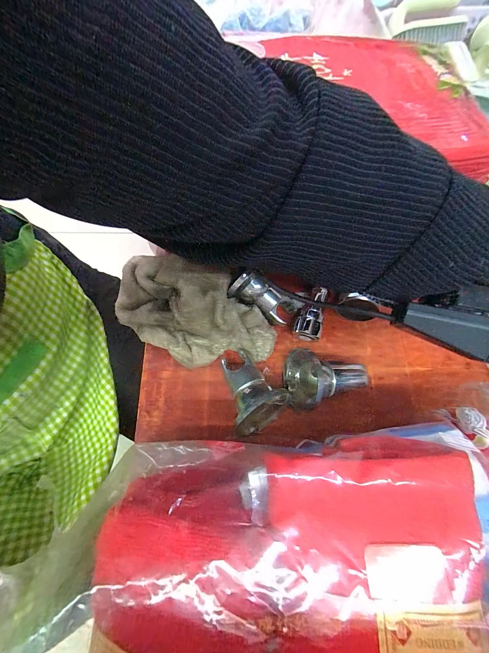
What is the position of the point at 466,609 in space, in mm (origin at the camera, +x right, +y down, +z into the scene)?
(109, 139, 128)

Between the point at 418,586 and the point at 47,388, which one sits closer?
the point at 418,586

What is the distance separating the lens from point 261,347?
28.7cm

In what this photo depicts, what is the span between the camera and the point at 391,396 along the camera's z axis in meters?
0.29

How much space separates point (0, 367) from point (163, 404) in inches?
6.02

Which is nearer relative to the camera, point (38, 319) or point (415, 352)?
point (38, 319)

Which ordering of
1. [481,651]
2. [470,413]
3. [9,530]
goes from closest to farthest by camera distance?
[481,651] < [470,413] < [9,530]

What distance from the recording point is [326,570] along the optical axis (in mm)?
141

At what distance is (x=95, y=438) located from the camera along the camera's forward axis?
0.36 metres

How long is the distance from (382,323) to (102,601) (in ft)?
1.12

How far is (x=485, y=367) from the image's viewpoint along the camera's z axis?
0.30 meters

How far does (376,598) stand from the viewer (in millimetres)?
130

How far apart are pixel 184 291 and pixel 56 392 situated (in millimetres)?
210

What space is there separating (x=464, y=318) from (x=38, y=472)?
482mm

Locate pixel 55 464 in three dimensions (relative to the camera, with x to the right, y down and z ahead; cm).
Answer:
(-25.3, 18.4, 34.8)

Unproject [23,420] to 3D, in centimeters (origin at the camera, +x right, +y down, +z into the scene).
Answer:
(-24.5, 10.4, 28.8)

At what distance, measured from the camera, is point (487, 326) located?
0.17 metres

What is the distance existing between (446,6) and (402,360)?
57.8 cm

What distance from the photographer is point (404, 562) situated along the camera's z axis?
13.7 cm

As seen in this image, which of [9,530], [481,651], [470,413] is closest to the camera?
[481,651]

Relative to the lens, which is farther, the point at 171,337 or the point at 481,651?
the point at 171,337

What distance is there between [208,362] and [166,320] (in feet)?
0.22

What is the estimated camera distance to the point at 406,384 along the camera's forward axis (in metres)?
0.29
